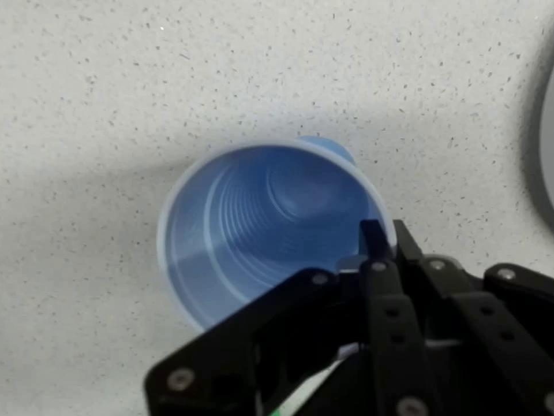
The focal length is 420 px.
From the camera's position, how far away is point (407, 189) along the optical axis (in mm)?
302

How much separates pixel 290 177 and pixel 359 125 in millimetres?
68

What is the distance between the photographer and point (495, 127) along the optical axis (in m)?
0.28

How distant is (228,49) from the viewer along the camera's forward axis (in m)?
0.27

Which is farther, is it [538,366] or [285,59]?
[285,59]

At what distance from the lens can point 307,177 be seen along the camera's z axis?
25.7 centimetres

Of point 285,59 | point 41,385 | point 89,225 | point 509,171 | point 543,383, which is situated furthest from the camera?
point 41,385

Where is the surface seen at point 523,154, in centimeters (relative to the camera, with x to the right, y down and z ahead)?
(17.6, -3.8, 29.0)

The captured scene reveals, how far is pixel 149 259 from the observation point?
0.33m

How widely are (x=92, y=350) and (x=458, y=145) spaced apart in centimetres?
33.5

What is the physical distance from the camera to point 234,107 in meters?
0.28

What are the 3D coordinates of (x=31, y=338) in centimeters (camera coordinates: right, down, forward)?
(-20.0, 10.7, 36.3)

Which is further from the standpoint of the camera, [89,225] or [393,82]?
[89,225]

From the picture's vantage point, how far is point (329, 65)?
27.0 centimetres

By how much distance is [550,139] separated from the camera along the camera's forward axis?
0.902 feet

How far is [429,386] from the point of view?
0.236ft

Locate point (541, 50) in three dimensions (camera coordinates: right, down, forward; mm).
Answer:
(172, -103, 262)

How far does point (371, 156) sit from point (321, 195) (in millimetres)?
60

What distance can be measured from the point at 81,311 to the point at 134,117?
0.17 meters

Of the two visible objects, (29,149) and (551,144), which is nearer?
(551,144)

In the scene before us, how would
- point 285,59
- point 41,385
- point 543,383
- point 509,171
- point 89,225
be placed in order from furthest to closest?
point 41,385 > point 89,225 > point 509,171 > point 285,59 > point 543,383

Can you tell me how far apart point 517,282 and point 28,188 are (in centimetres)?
31.3

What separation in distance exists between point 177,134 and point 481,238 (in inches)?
9.41
